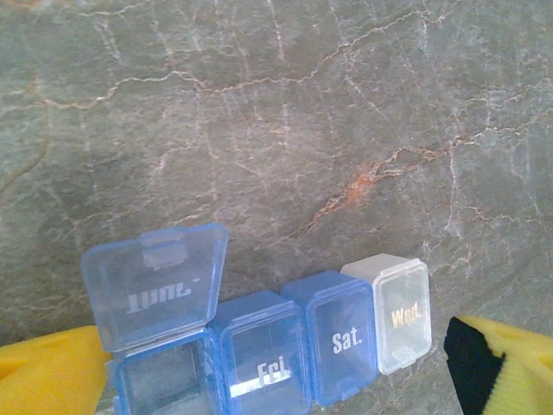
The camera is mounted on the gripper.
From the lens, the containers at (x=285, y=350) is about 11 centimetres away.
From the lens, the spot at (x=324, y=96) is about 13 centimetres away.
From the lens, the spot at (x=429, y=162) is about 16 centimetres away.
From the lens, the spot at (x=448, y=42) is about 16 centimetres away.
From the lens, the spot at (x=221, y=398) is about 10 centimetres away.
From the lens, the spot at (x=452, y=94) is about 17 centimetres away.
